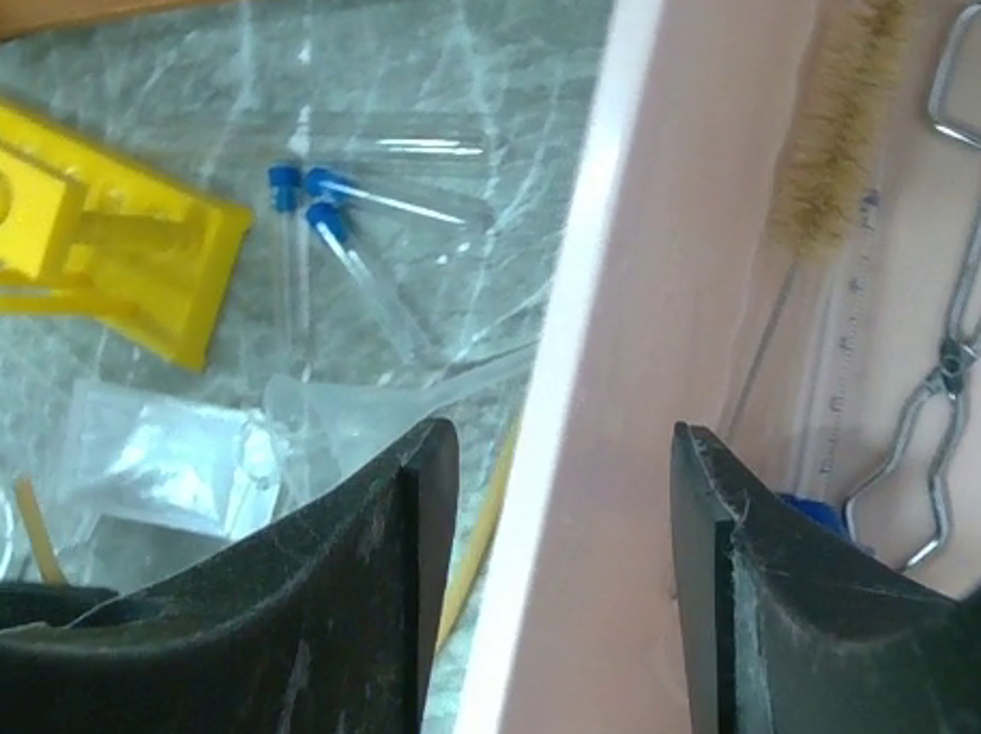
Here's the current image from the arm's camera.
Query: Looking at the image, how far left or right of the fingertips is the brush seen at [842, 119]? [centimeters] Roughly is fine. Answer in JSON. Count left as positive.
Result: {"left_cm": -8}
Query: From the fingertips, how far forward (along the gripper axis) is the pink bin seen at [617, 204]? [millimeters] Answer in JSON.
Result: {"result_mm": 67}
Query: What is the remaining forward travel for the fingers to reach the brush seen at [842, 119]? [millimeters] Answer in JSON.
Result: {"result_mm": 149}
